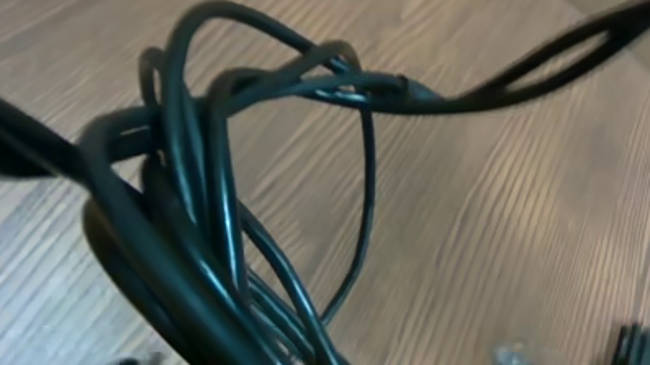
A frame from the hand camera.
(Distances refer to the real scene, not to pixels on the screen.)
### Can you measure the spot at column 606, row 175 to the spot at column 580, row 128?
6.3 centimeters

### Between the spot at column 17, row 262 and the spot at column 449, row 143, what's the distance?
39.0 centimeters

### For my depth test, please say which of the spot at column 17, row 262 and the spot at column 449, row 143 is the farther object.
the spot at column 449, row 143

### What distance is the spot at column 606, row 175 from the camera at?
60.7 centimeters

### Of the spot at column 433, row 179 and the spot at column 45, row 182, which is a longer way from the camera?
the spot at column 433, row 179

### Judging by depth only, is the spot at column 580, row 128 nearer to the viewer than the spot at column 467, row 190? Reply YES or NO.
NO

